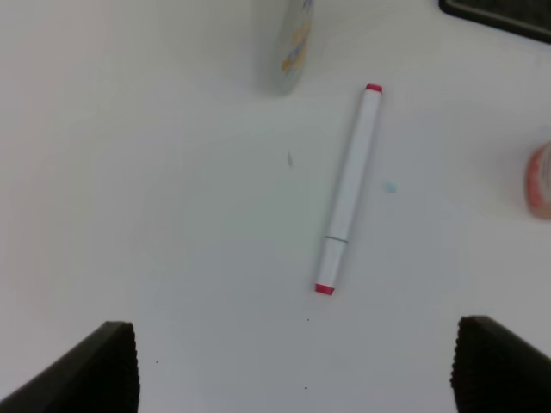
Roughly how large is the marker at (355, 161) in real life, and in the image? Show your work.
True size ≈ 13.3 cm
Edge pixels: (323, 292), (375, 85)
Apparent size = √((375 - 323)² + (292 - 85)²) = 213 px
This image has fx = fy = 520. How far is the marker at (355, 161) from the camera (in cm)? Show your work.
Distance from the camera = focal length × true size / apparent size = 520 × 13.3 / 213 = 32.5 cm
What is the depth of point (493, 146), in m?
0.324
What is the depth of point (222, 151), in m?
0.318
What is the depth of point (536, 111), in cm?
33.1
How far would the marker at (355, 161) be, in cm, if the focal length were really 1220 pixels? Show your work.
Distance from the camera = focal length × true size / apparent size = 1220 × 13.3 / 213 = 76.2 cm
